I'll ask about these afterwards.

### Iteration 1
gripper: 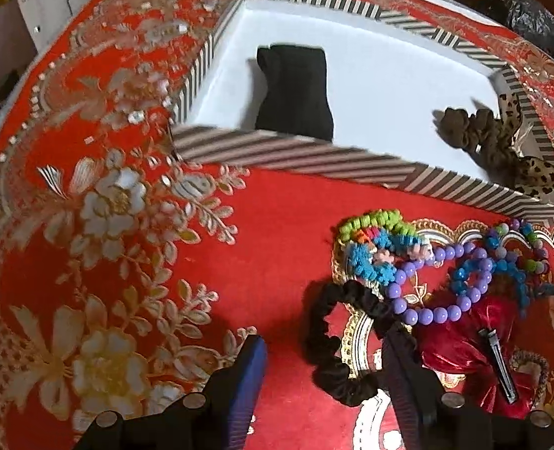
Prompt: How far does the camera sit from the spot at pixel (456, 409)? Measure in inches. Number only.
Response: 2.3

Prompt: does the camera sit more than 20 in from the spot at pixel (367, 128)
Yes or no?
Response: No

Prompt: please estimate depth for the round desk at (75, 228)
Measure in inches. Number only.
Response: 6.6


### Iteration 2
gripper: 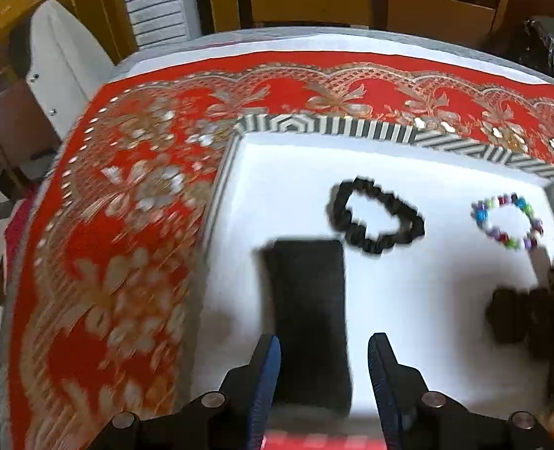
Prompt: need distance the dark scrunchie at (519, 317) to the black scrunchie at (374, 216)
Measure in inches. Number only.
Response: 5.4

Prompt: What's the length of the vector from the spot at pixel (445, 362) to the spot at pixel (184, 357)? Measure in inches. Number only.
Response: 6.6

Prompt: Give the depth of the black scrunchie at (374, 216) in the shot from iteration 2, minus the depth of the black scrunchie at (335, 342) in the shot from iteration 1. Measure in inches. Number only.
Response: 3.3

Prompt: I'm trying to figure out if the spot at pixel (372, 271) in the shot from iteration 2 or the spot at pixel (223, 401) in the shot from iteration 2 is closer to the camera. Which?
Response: spot at pixel (223, 401) in the shot from iteration 2

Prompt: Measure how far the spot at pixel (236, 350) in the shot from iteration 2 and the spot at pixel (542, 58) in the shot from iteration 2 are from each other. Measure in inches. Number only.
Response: 35.3

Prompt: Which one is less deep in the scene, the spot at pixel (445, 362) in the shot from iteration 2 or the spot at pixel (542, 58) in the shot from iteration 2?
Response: spot at pixel (445, 362) in the shot from iteration 2

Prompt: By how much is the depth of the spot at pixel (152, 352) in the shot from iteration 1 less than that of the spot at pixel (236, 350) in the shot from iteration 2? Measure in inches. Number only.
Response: 1.6

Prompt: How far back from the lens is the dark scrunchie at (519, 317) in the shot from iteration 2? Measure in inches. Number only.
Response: 6.3

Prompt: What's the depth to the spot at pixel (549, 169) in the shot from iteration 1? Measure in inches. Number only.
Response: 6.4

